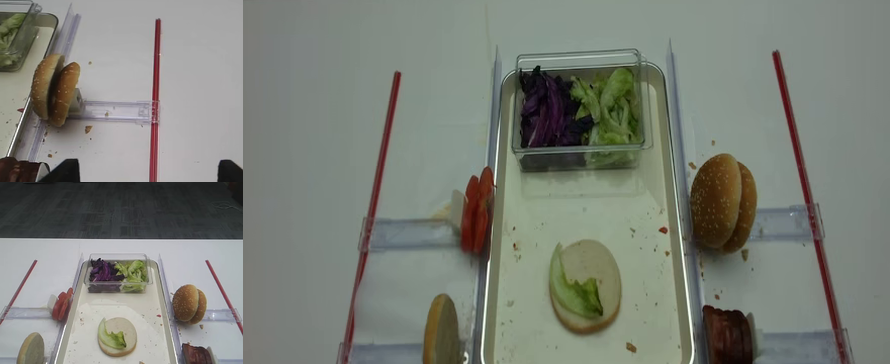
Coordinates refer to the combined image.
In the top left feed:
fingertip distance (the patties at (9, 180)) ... 22.5 cm
